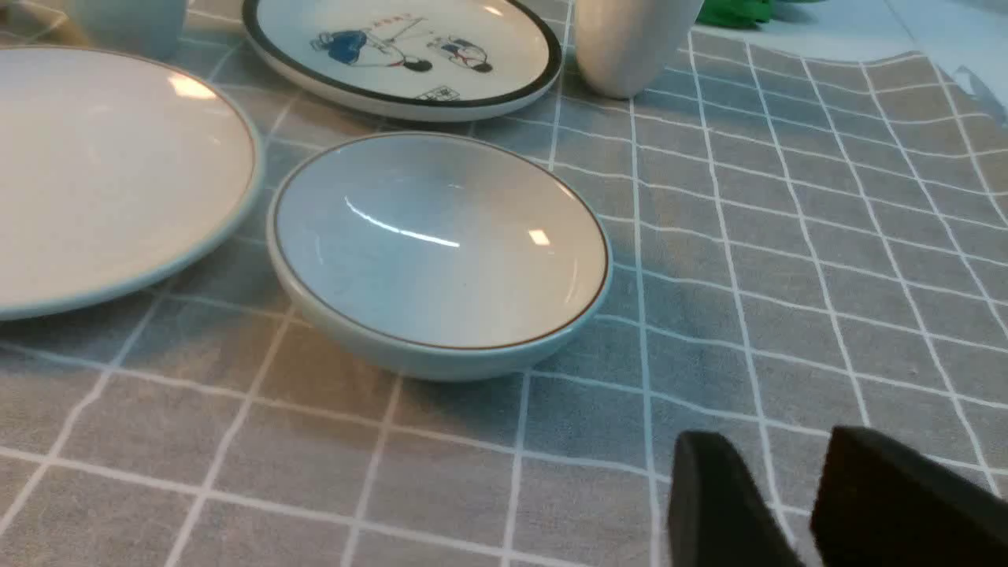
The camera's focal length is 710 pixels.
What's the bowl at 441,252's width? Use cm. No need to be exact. approx. 13 centimeters
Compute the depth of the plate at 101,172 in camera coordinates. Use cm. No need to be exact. approx. 31 centimeters
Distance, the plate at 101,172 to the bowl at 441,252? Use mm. approx. 147 millimeters
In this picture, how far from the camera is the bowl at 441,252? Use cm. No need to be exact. approx. 32 centimeters
